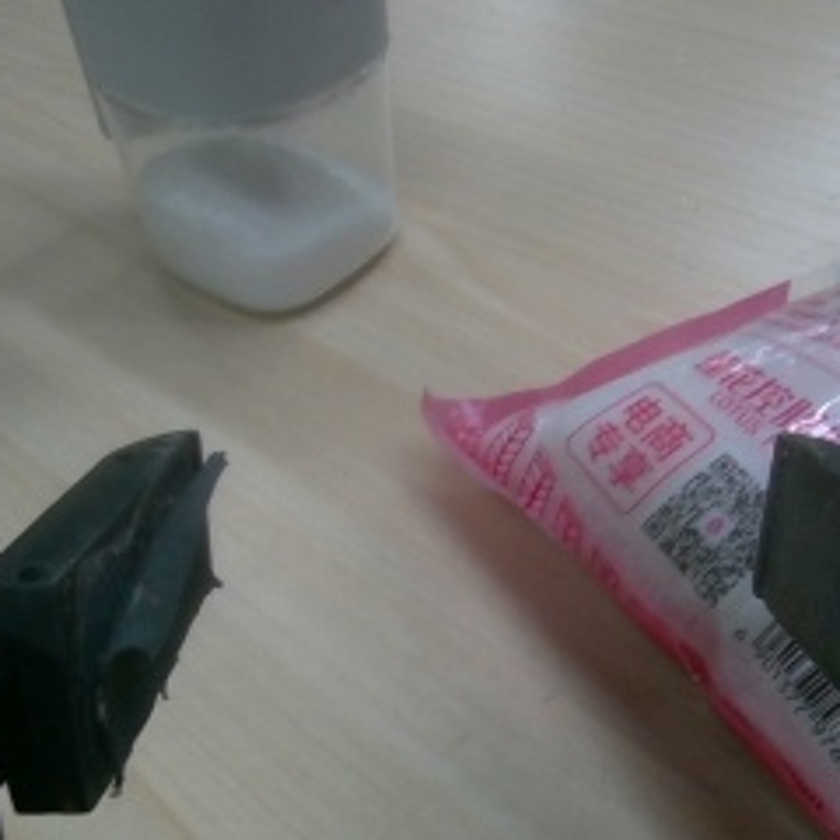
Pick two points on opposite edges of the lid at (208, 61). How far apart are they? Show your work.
Real span ≈ 7.8 cm
Opposite edges: (82, 61), (372, 61)
Span in the image = 372 − 82 = 290 px
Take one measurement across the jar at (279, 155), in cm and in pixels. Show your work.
Real span ≈ 8.1 cm
Opposite edges: (120, 155), (390, 155)
Span in the image = 390 − 120 = 270 px
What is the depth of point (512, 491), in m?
0.183
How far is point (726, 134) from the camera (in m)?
0.312
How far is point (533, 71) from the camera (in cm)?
35.5
